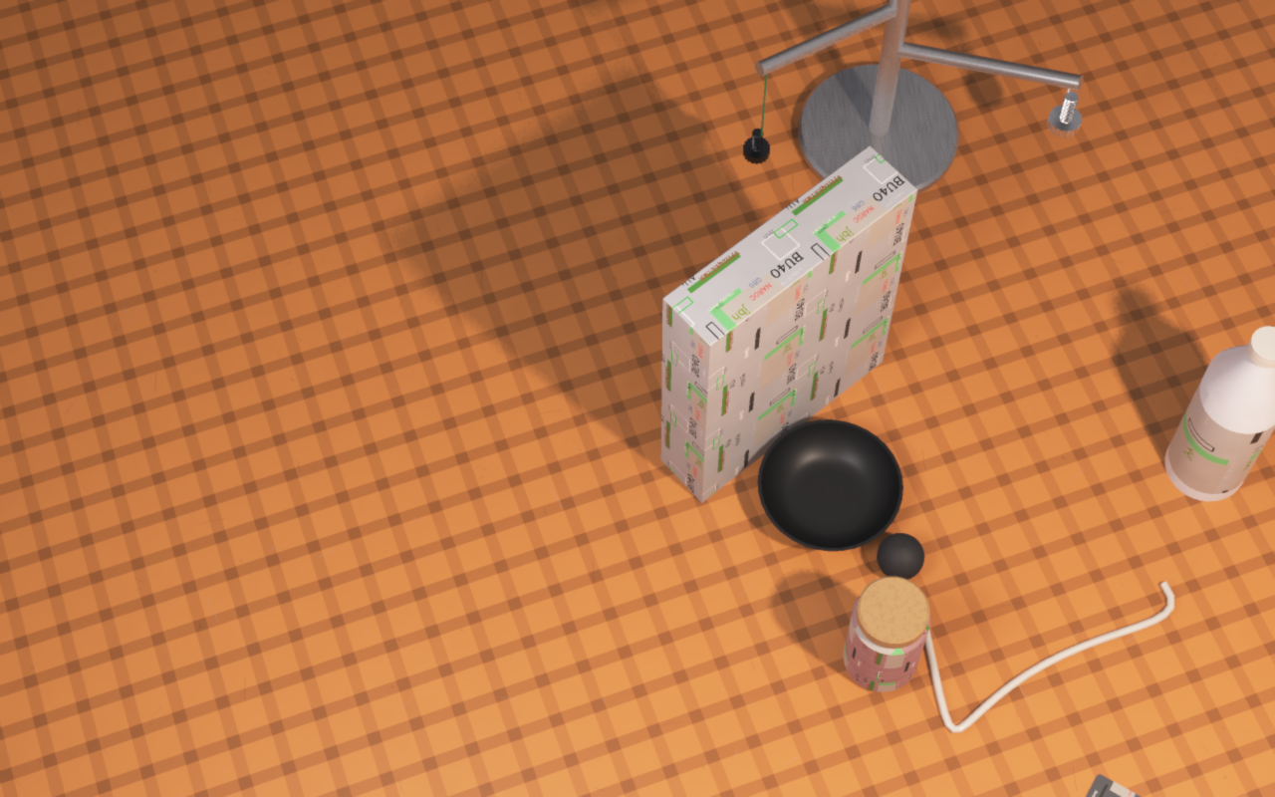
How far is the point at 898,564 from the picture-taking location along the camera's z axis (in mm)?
1735

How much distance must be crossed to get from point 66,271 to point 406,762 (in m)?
0.569

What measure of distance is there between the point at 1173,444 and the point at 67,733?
950 millimetres

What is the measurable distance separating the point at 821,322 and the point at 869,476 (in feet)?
0.605

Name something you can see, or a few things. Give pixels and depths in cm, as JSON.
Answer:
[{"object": "bolt", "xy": [1065, 118], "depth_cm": 181.0}]

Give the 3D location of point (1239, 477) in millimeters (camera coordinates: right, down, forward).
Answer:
(505, 66, 1764)

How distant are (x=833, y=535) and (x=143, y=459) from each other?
0.598 m

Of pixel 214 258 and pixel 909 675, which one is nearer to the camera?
pixel 909 675

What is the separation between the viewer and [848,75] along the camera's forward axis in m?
1.988

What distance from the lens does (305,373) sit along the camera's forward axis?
186.0 cm

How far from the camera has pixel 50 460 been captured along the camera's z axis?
1.821m

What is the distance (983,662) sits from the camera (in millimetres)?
1732

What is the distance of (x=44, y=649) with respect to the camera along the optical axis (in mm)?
1741

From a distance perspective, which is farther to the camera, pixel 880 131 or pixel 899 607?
pixel 880 131

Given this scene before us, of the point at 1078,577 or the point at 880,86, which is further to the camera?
the point at 880,86

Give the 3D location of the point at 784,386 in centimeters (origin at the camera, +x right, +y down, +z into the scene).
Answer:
(12.1, -1.0, 172.8)

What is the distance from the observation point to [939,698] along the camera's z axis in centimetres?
171.1

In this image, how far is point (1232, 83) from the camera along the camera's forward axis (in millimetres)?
1998
